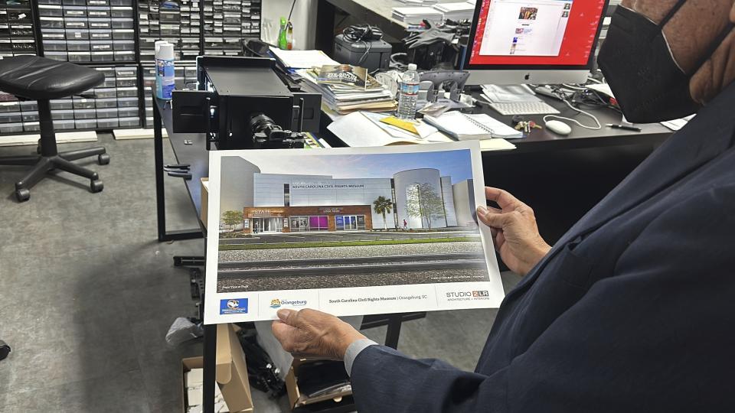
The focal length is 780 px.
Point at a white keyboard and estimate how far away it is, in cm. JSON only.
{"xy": [524, 108], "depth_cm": 305.2}
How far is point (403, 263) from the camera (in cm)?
177.3
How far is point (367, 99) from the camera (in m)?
2.698
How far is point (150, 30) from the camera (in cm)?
411.6
